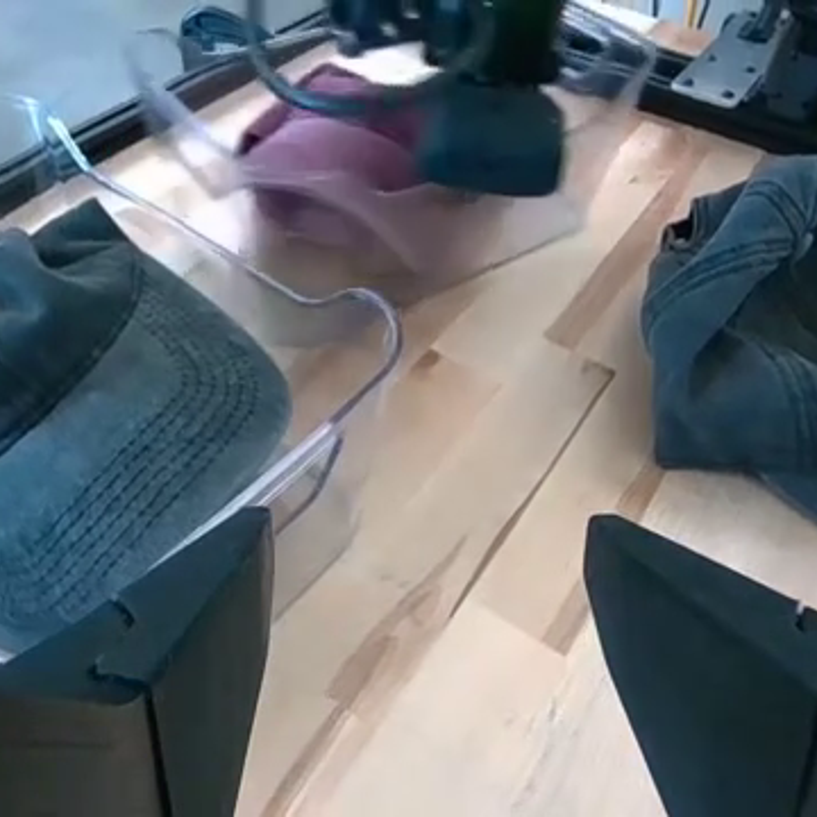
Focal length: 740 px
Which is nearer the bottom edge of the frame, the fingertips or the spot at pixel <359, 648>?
The spot at pixel <359, 648> is nearer the bottom of the frame than the fingertips.

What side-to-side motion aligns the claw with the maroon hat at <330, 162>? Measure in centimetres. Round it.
3cm to the left, more or less.

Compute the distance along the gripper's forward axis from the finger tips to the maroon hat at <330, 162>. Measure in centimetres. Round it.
Around 27cm forward.

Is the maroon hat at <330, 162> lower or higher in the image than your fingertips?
The maroon hat at <330, 162> is higher in the image.

